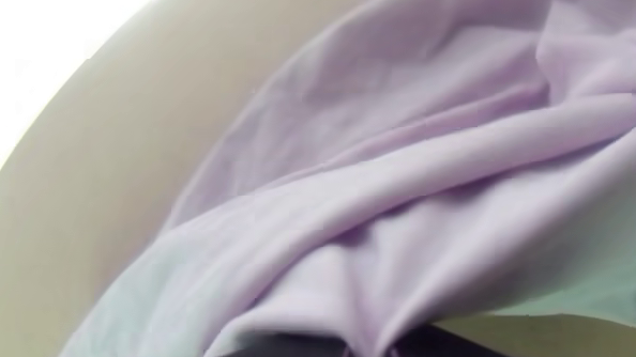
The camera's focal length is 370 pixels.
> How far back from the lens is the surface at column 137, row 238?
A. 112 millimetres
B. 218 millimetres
B
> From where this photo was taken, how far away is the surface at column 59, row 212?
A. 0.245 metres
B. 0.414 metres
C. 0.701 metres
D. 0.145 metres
A
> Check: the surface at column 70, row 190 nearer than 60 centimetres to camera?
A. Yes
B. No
A
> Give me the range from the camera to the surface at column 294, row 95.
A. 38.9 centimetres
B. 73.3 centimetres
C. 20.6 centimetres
C
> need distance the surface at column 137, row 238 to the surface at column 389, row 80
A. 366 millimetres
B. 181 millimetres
B
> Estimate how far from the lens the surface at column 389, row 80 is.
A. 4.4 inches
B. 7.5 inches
B
